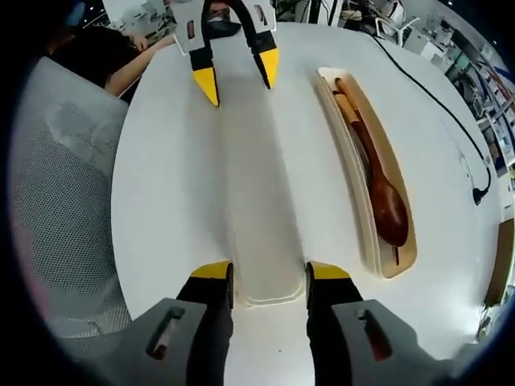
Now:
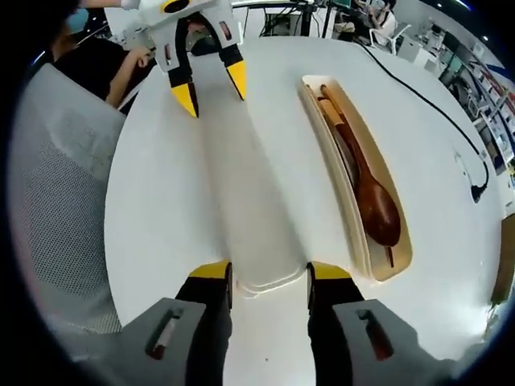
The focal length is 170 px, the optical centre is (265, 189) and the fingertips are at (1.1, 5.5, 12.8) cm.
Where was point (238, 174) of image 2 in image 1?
[254, 168]
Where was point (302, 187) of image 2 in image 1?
[317, 184]
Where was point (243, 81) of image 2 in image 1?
[273, 70]
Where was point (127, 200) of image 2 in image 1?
[134, 192]
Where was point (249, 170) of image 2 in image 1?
[265, 165]
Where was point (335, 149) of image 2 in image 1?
[352, 146]
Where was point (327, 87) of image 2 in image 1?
[343, 81]
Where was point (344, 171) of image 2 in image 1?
[360, 168]
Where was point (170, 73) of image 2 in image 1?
[191, 54]
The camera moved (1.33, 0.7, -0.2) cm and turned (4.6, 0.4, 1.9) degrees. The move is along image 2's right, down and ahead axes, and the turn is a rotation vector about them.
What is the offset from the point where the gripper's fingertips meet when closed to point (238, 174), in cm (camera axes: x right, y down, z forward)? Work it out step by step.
Same point in image 1: (254, 168)
Lens distortion: small
With the camera's turn undone = (254, 168) rotated by (-4.6, -0.4, -1.9) degrees = (252, 182)
Parallax in x = 252 − 238 = 14 px
Pixels from centre = 252 − 265 = -13 px
Depth = (focal length × move right − pixels from centre × move ahead) ÷ parallax = (170 × 1.33 − (-13) × (-0.2)) ÷ 14 = (226.1 − 2.6) ÷ 14 = 223.5 ÷ 14 = 16.0 cm
Right of the camera = (x − centre x) × depth ÷ focal length = (238 − 265) × 16.0 ÷ 170 = -2.5 cm
Down from the camera = (y − centre y) × depth ÷ focal length = (174 − 189) × 16.0 ÷ 170 = -1.4 cm
Offset = (right, down, depth) − fingertips = (-2.5, -1.4, 16.0) − (1.1, 5.5, 12.8) = (-3.6, -6.9, 3.2) cm
Between the fingers? no
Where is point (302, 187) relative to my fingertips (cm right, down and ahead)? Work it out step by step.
Same point in image 1: (317, 184)
Lens distortion: too large to triangulate
Depth by eye ≈ 15.2 cm
Right of the camera = (x − centre x) × depth ÷ focal length = (302 − 265) × 15.2 ÷ 170 = 3.3 cm
Down from the camera = (y − centre y) × depth ÷ focal length = (187 − 189) × 15.2 ÷ 170 = -0.2 cm
Offset = (right, down, depth) − fingertips = (3.3, -0.2, 15.2) − (1.1, 5.5, 12.8) = (2.2, -5.7, 2.4) cm
Between the fingers? no
